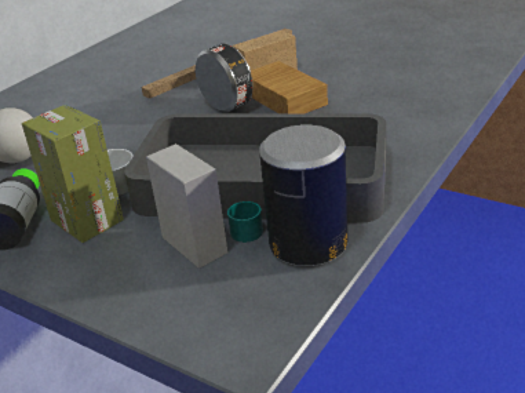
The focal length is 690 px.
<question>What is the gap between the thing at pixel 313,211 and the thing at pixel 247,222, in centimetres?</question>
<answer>1.1</answer>
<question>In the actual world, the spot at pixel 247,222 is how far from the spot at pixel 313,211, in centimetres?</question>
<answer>8.7</answer>
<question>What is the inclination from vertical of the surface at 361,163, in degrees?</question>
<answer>90</answer>
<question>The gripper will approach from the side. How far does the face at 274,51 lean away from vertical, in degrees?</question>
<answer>1</answer>
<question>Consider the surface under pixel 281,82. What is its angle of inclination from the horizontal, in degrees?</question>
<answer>0</answer>
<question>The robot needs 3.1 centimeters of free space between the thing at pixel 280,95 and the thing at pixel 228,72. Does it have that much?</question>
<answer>No</answer>
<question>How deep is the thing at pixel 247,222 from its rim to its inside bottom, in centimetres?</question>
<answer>2.2</answer>
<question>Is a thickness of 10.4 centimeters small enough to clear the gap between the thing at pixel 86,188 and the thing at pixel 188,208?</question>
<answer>No</answer>
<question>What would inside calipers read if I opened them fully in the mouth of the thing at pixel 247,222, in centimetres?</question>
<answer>2.9</answer>
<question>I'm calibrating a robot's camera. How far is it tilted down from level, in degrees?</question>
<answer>33</answer>
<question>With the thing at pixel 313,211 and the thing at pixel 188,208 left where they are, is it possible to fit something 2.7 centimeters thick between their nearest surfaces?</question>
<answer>Yes</answer>
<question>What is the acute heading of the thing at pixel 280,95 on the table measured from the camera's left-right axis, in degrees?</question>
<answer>57</answer>
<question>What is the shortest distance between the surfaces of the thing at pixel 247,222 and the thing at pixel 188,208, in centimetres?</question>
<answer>1.7</answer>
